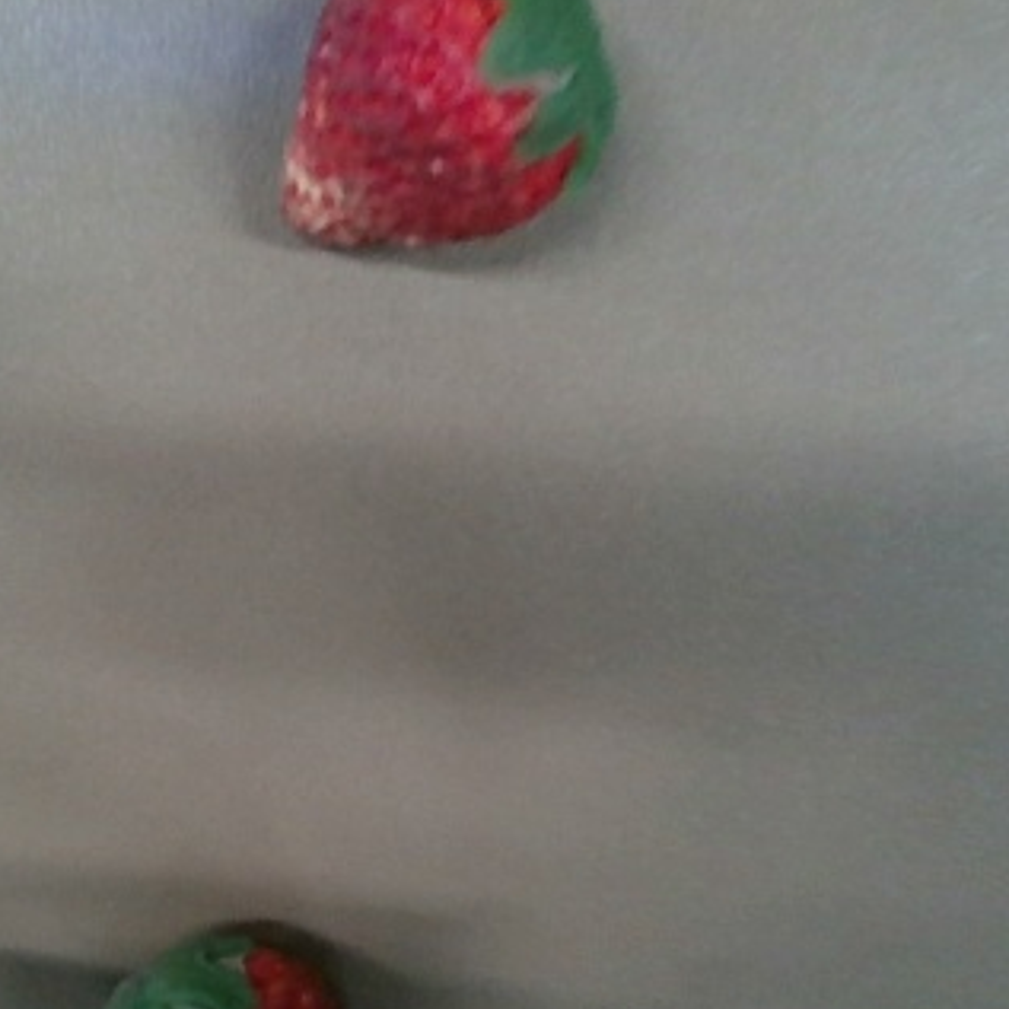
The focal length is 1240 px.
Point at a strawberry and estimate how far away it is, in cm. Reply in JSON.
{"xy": [459, 100], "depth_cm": 11.5}
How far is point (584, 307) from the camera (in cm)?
14.4
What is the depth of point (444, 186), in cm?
12.2
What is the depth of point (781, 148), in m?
0.139
